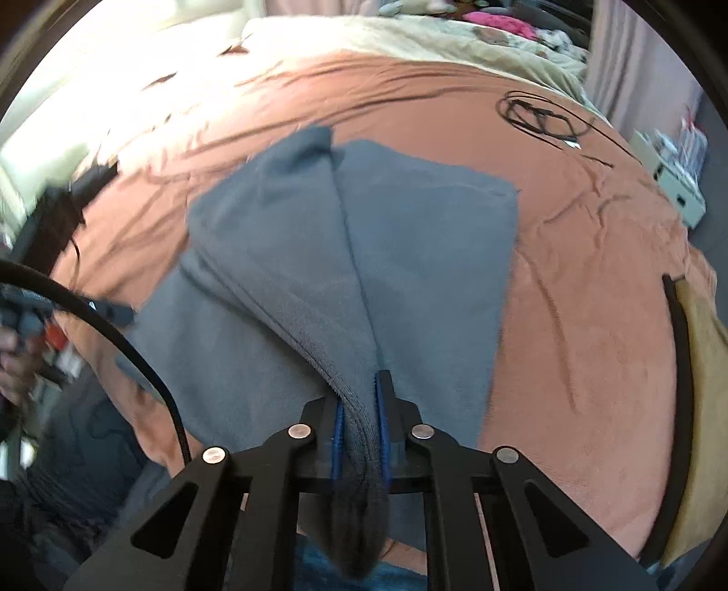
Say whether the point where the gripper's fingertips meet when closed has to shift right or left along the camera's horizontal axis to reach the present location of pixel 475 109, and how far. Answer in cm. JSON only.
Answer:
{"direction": "right", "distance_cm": 20.0}

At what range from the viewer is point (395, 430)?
0.277 feet

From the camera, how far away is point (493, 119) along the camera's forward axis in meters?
0.380

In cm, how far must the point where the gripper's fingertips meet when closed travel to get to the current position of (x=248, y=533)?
8.9

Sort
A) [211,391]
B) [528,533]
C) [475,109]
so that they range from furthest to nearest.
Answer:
[475,109]
[211,391]
[528,533]

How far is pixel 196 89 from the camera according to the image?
24.11 inches

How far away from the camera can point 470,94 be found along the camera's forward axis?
1.432 ft

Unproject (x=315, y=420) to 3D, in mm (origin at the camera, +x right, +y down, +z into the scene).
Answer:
(-15, 36, 92)

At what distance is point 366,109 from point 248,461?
506 millimetres

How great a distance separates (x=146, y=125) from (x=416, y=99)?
0.724 metres

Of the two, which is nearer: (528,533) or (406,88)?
(528,533)

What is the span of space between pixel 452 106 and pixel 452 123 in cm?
8.1

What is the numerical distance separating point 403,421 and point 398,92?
1.876ft

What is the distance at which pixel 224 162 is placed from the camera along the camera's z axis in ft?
1.199

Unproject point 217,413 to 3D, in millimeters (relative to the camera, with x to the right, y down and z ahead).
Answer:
(-86, 61, 157)

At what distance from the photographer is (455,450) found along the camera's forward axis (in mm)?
74

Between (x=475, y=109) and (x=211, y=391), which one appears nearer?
(x=211, y=391)

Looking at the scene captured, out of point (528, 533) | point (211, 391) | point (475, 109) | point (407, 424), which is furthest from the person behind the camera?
point (475, 109)

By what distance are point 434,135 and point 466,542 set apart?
0.432 m

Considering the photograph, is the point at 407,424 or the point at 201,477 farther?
the point at 407,424

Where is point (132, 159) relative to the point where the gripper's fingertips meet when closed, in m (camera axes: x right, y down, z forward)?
(-0.594, -0.432, 0.381)

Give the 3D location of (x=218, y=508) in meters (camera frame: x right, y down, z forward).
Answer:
(-0.034, 0.047, 0.052)

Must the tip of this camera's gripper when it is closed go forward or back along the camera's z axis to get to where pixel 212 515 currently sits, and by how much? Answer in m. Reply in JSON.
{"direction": "back", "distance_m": 0.081}

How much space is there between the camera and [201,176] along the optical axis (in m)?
0.357

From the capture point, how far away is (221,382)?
16.5 centimetres

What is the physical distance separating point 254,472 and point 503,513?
0.209 ft

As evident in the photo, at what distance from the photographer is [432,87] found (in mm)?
453
